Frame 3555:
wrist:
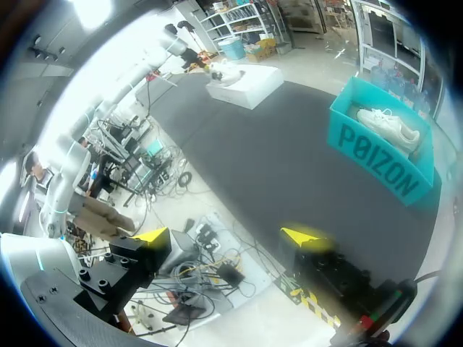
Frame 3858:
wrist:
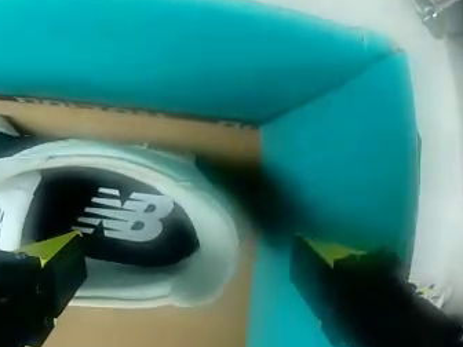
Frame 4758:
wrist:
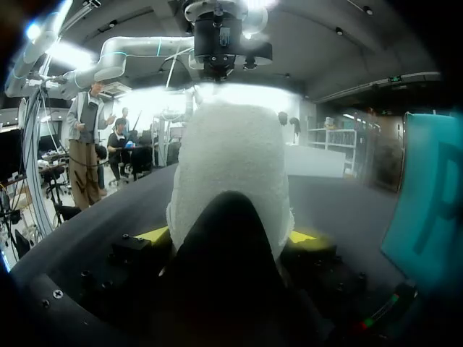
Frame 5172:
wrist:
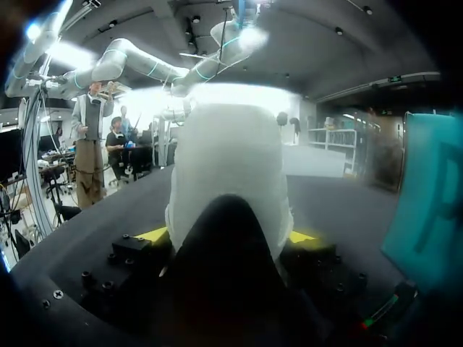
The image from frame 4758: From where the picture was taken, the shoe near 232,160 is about 0.2 ft away.
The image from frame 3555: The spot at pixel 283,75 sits 6.5 ft from the camera.
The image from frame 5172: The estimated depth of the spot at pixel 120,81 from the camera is 10.6 ft.
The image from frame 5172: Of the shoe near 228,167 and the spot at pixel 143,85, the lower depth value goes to the shoe near 228,167.
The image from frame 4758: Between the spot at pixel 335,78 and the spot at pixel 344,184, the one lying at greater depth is the spot at pixel 335,78.
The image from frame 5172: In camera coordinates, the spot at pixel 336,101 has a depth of 11.8 ft.
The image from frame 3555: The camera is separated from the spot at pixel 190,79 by 4.4 ft.
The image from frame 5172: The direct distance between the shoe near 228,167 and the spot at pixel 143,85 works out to 18.1 ft.
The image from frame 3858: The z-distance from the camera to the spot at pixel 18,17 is 0.2 ft.
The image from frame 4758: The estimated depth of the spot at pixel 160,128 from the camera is 6.4 ft.
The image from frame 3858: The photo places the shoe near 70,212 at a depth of 0.5 ft.
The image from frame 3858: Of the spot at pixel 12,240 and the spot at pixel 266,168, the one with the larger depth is the spot at pixel 266,168.
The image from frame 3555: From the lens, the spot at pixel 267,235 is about 1.4 ft away.
